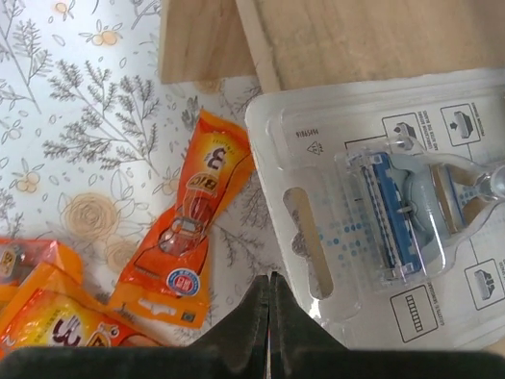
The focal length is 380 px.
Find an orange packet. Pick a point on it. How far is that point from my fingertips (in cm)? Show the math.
Where the fingertips would meet: at (270, 283), depth ≈ 14.9 cm
Orange packet: at (163, 284), depth ≈ 28.6 cm
Ahead = object depth - fingertip depth = 28.6 - 14.9 = 13.7 cm
Right of the fingertips ≈ -8.2 cm
Down from the fingertips ≈ 1.8 cm
Total distance = √(ahead² + right² + down²) = √(13.7² + (-8.2)² + 1.8²) = 16.1 cm
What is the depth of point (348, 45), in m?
0.14
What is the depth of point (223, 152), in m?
0.30
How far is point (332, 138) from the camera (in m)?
0.13
